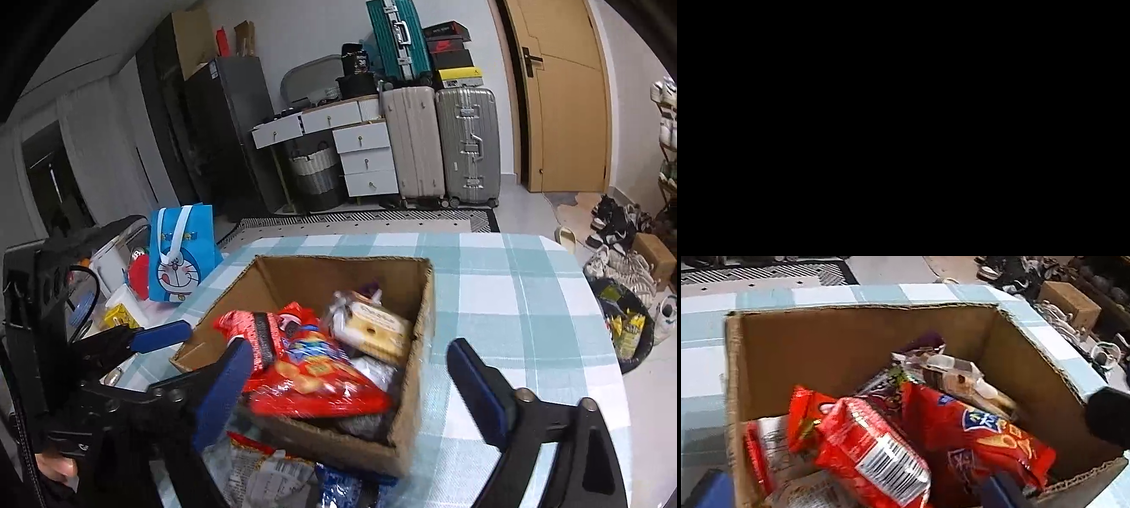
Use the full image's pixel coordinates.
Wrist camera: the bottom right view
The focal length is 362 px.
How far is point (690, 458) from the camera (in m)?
0.247
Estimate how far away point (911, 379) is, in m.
0.215
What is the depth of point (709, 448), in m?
0.257
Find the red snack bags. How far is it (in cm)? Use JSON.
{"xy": [885, 460], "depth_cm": 15.1}
